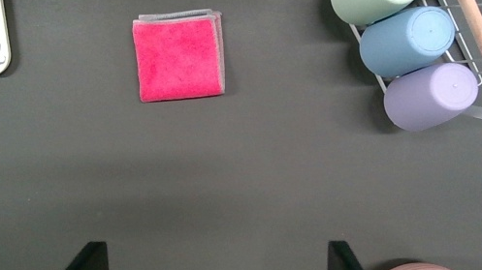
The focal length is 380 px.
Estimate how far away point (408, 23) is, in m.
0.394
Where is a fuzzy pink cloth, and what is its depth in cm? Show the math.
Pixel: (179, 52)
Endpoints: (137, 59), (222, 51)
Apparent span = sqrt((222 - 137)^2 + (59 - 51)^2) = 85 px
Actual span ≈ 12.2 cm
Distance from the camera = focal length * actual span / apparent span = 380 * 12.2 / 85 = 54.5 cm
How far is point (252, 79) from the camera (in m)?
0.554
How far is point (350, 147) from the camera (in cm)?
56.9
